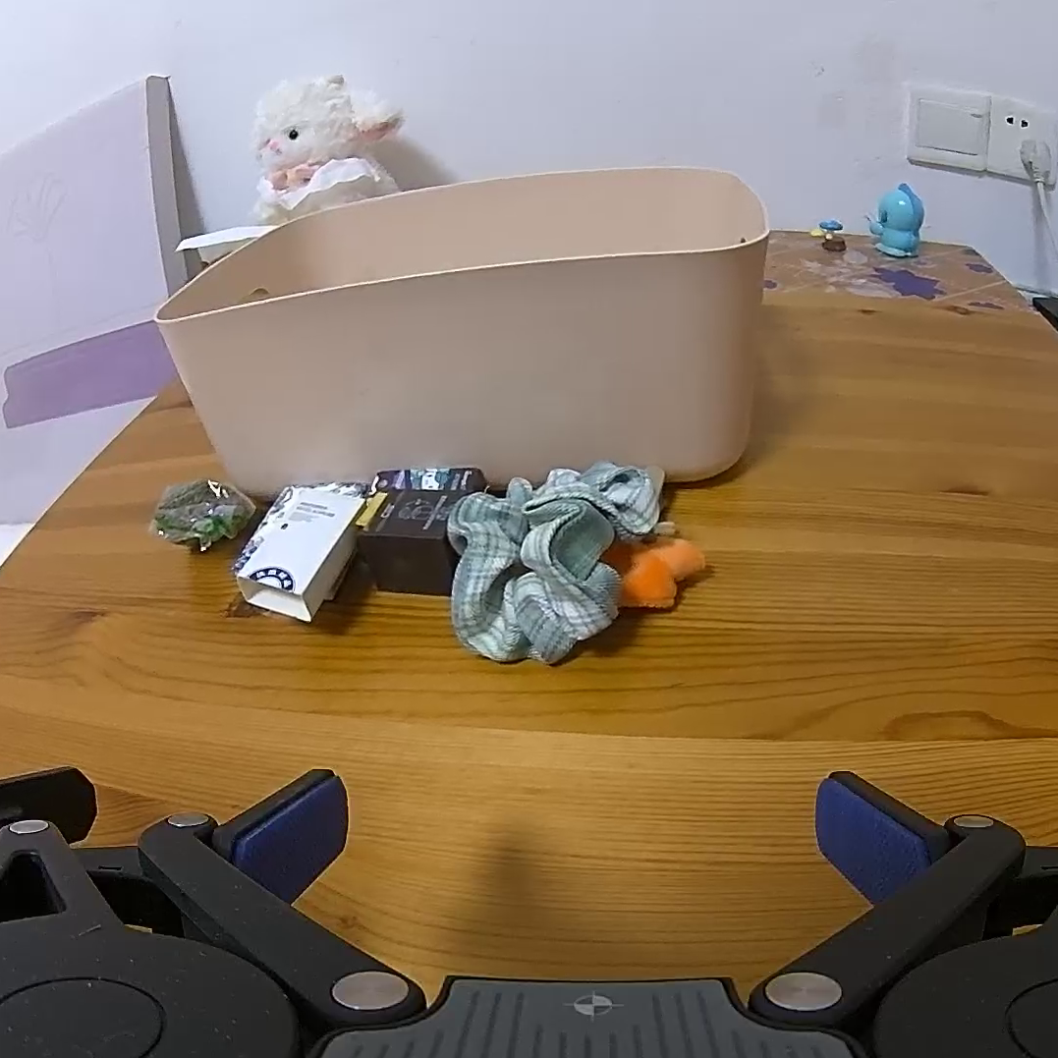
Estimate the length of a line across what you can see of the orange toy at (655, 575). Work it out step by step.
Real size ~ 2.4 cm
Endpoints: (653, 543), (657, 608)
Apparent size = sqrt((657 - 653)**2 + (608 - 543)**2) = 65 px
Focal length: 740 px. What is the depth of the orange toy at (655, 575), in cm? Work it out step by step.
Depth = focal length * real size / apparent size = 740 * 2.4 / 65 = 27.3 cm
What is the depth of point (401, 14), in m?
0.527
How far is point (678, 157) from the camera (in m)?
0.622
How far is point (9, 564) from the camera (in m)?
0.366
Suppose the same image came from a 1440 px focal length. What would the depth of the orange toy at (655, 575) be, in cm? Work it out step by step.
Depth = focal length * real size / apparent size = 1440 * 2.4 / 65 = 53.2 cm
